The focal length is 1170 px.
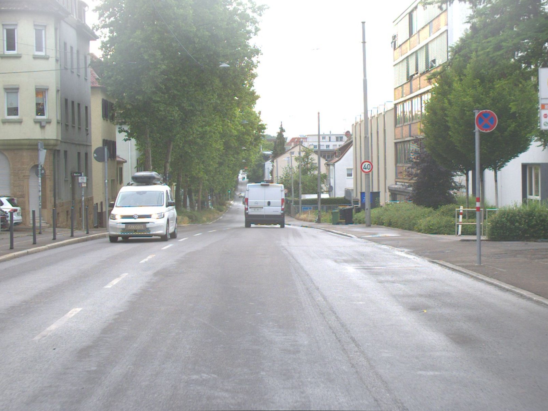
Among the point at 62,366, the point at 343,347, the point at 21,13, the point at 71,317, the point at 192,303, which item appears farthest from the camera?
the point at 21,13

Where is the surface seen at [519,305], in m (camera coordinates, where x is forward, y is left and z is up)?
(15.90, -3.33, -1.34)

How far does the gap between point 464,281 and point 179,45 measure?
40.9 meters

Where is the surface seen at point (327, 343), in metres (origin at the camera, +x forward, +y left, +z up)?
(11.63, -0.53, -1.36)

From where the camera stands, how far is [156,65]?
59.1m

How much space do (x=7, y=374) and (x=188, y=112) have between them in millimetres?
52929

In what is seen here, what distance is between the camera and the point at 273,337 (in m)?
12.0

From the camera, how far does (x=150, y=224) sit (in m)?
35.7

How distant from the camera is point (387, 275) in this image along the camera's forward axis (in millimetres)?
20829

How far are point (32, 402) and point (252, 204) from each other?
4995 cm

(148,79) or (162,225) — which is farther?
(148,79)

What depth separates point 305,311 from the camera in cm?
1476

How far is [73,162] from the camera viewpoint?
65.2m

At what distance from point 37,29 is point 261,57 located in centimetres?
1176

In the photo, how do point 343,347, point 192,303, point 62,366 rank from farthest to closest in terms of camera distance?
point 192,303, point 343,347, point 62,366

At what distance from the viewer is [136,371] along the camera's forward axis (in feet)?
32.3

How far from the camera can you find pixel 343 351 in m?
11.0

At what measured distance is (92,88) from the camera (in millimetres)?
73719

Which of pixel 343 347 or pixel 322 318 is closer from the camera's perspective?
pixel 343 347

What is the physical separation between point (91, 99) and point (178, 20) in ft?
52.9

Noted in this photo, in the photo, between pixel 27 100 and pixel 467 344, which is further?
pixel 27 100

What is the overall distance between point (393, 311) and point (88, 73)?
193 feet

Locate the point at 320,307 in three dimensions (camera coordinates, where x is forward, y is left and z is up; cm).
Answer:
(1519, -61, -131)
